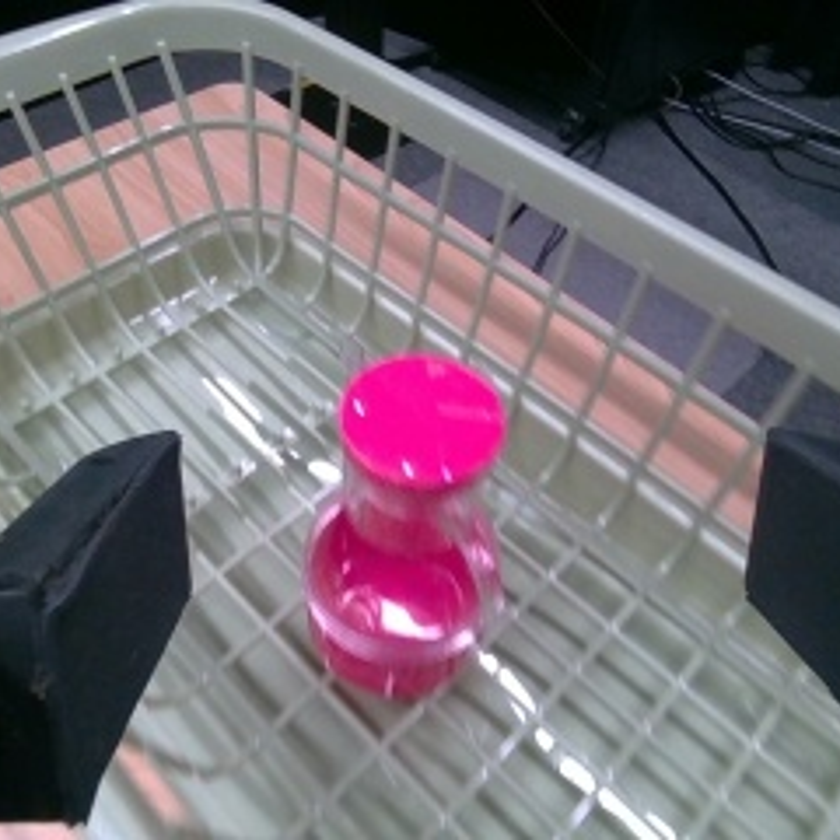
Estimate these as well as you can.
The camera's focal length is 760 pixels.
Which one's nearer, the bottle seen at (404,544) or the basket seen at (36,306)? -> I'd say the bottle.
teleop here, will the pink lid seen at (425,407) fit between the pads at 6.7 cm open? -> Yes
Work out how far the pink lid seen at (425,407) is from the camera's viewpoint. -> The camera is 19.4 cm from the pink lid seen at (425,407).
